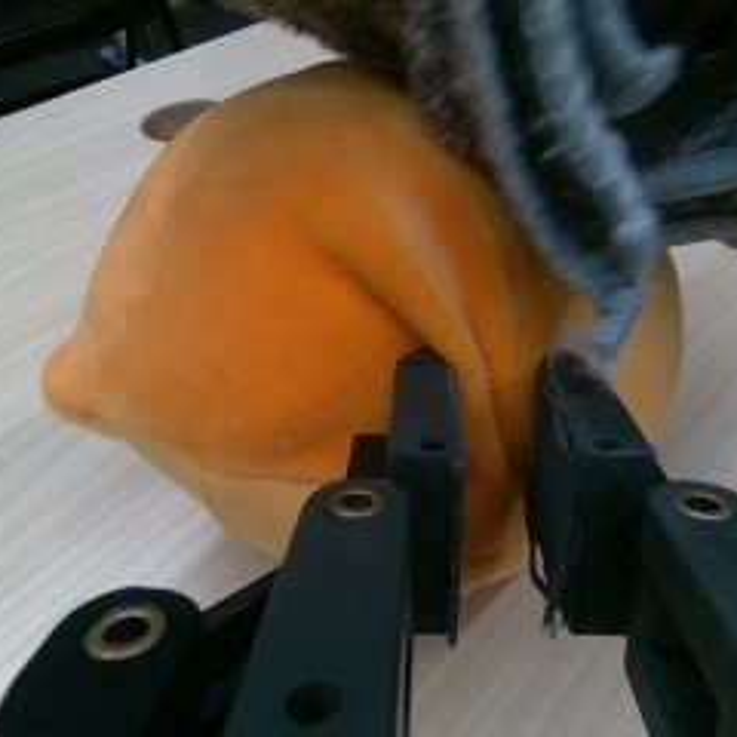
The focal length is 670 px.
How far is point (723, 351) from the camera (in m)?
0.245
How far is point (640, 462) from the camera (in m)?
0.075
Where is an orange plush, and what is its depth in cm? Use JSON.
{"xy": [317, 250], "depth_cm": 9.7}
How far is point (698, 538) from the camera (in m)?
0.066
